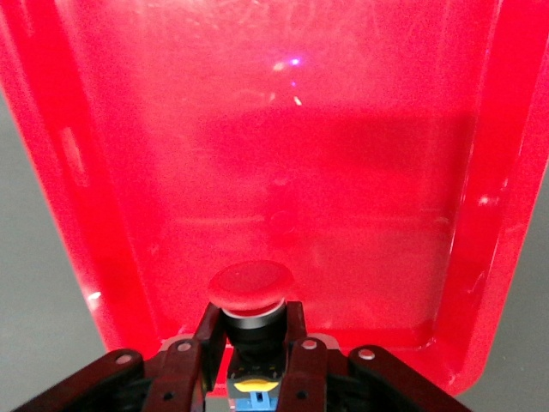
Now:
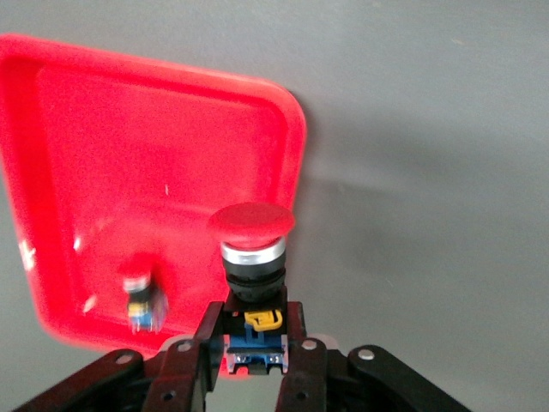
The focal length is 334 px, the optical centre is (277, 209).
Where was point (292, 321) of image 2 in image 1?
on the gripper
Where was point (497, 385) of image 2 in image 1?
out of view
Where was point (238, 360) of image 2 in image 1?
moved
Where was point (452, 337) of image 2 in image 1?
out of view
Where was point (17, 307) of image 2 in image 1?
[76, 357]
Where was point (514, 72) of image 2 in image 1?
out of view
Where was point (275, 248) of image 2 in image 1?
moved
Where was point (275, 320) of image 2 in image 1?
moved
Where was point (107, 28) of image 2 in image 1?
out of view
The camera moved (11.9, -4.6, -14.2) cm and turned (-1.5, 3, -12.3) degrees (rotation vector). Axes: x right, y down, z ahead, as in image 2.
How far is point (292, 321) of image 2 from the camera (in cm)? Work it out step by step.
Same point in image 1: it moves with the camera, so can't triangulate
Depth by eye ≈ 13.8 cm
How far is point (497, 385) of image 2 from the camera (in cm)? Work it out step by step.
Same point in image 1: out of view, so can't triangulate
Depth by eye ≈ 38.5 cm
